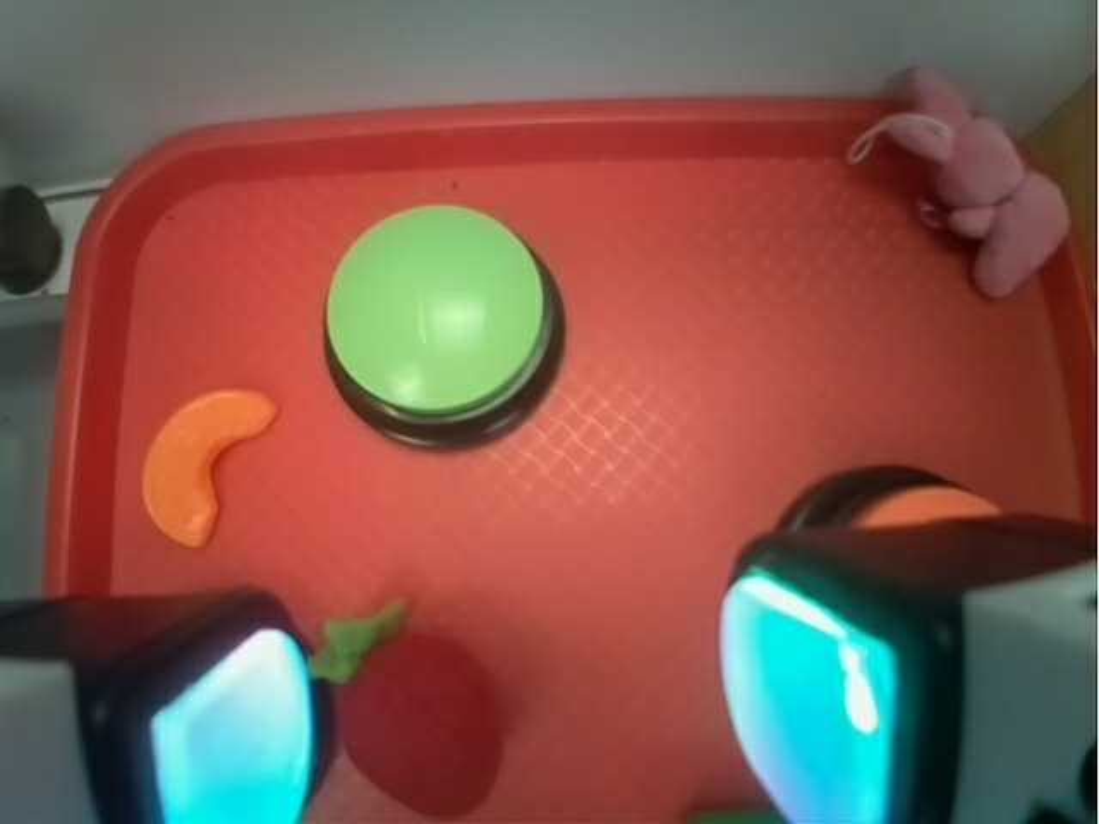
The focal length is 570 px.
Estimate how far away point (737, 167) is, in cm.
22.6
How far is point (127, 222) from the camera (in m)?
0.217
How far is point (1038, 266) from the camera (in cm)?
20.1
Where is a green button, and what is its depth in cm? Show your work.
Pixel: (437, 301)
Edges: (377, 397), (495, 220)
Size in pixels = sqrt((495 - 377)^2 + (397 - 220)^2) = 213 px
True size: about 7.0 cm
Depth = focal length * true size / size in pixels = 570 * 7.0 / 213 = 18.7 cm
